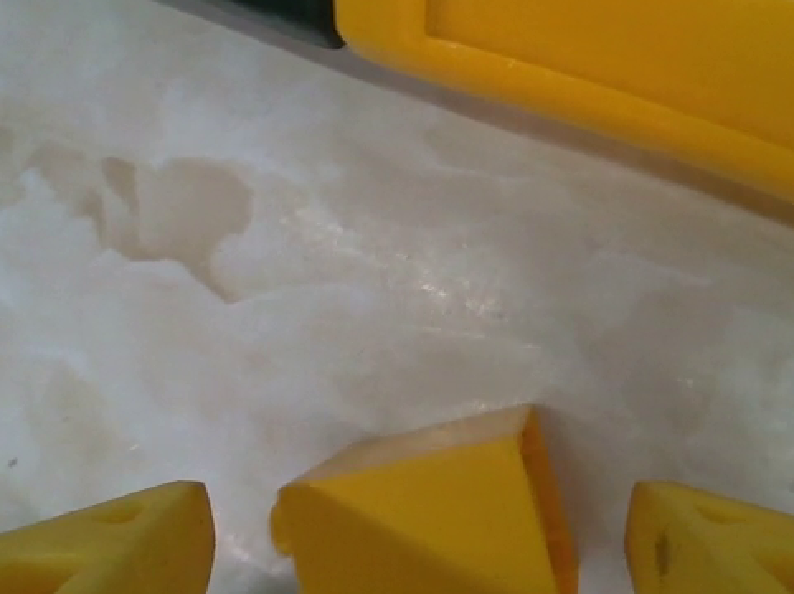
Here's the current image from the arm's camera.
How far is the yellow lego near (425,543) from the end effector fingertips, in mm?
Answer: 5 millimeters
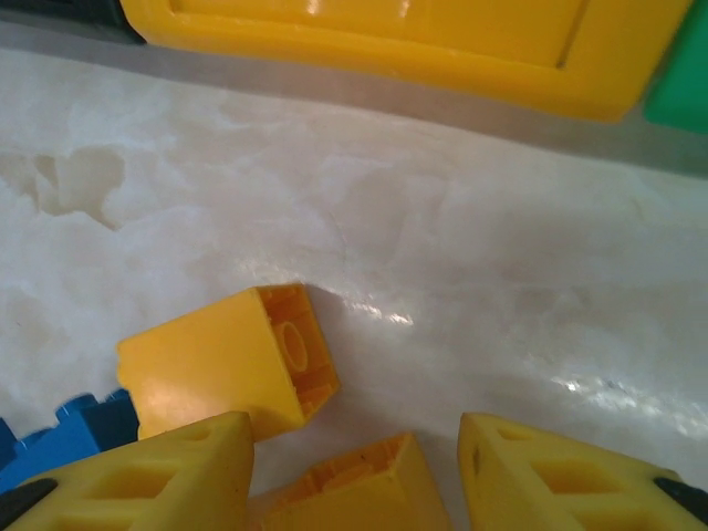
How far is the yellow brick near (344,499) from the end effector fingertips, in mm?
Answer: 14 millimeters
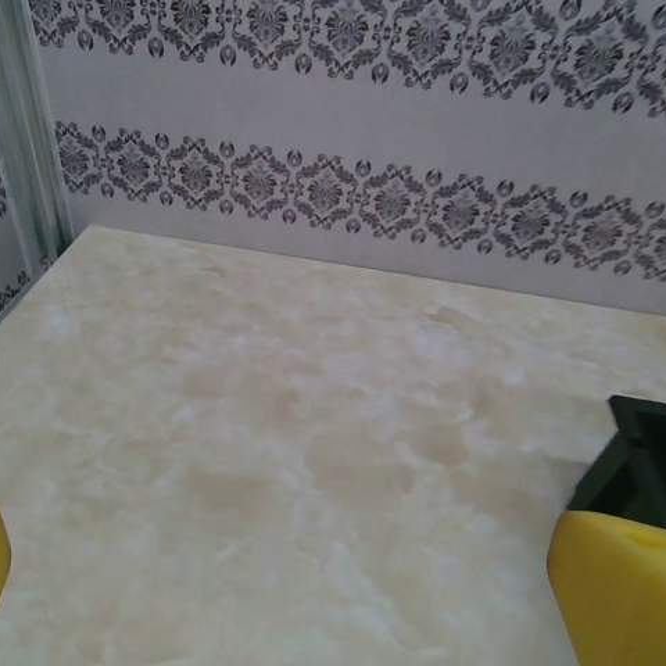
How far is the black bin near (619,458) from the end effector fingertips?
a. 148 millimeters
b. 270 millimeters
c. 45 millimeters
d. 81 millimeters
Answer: b
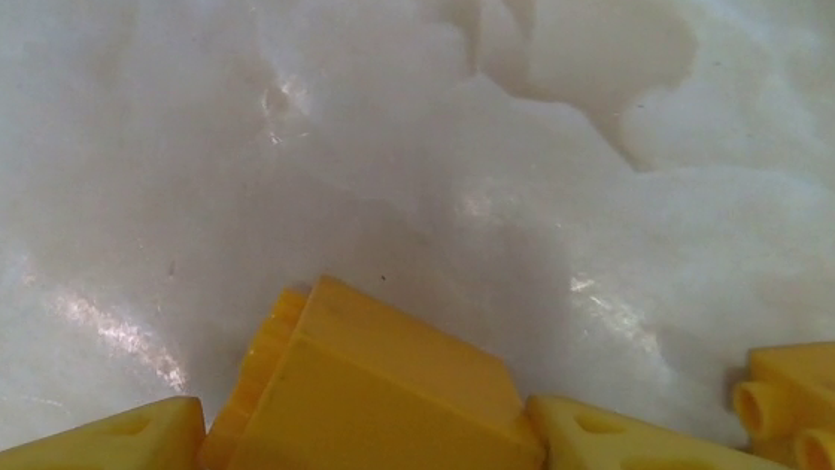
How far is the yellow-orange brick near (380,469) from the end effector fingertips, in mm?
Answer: 14 millimeters
